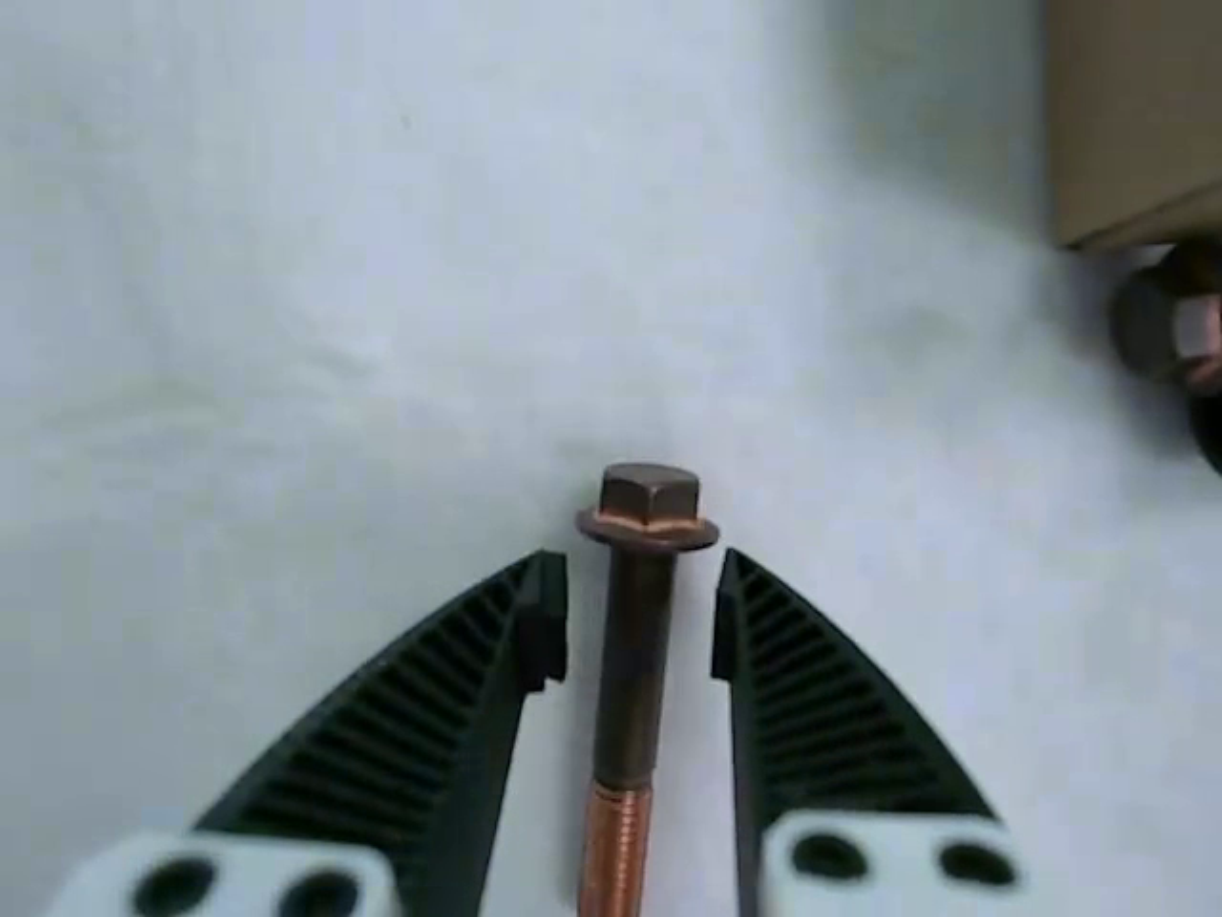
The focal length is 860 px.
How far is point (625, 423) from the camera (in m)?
0.142
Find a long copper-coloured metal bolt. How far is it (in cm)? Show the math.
Location: (631, 726)
Endpoints: (648, 465), (648, 843)
Size in the image = 843 − 465 = 378 px
Actual size ≈ 6.2 cm
Distance from the camera = focal length × actual size ÷ size in the image = 860 × 6.2 ÷ 378 = 14.1 cm
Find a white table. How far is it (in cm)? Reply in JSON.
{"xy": [289, 287], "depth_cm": 14.5}
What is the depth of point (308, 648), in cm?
14.8
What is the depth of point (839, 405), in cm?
13.9
